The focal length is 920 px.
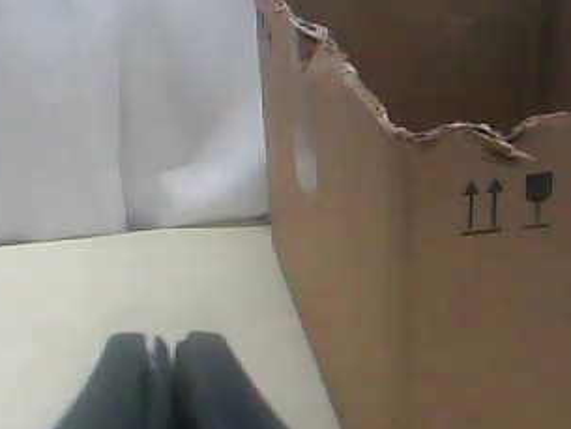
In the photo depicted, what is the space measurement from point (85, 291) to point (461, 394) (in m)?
0.335

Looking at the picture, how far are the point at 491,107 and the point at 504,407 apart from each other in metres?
0.322

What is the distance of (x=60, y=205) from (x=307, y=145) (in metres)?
0.300

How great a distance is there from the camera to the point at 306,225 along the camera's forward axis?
496mm

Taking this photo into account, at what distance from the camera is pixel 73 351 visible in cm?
55.4

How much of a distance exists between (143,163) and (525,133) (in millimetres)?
425

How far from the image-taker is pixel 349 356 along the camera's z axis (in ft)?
1.403

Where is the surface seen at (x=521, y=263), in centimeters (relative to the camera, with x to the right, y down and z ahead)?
(7.9, 1.6, 32.7)

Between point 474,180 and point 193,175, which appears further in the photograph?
point 193,175

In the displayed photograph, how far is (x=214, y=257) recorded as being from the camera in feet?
2.155

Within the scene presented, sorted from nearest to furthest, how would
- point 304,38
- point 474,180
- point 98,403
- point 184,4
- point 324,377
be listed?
1. point 98,403
2. point 474,180
3. point 304,38
4. point 324,377
5. point 184,4

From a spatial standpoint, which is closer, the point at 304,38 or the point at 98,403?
the point at 98,403

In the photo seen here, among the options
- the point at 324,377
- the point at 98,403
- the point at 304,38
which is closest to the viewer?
the point at 98,403

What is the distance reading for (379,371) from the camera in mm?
372

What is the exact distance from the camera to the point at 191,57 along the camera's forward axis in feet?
2.150

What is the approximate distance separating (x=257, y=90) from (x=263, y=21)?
138mm

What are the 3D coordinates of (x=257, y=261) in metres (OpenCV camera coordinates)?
(-0.020, 0.033, 0.647)

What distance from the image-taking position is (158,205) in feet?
2.300

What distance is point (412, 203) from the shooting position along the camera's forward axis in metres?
0.314

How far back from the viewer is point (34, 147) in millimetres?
662

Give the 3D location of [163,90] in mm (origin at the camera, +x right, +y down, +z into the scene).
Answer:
(-88, -90, 664)

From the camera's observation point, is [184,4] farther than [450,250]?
Yes

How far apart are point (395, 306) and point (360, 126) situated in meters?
0.067
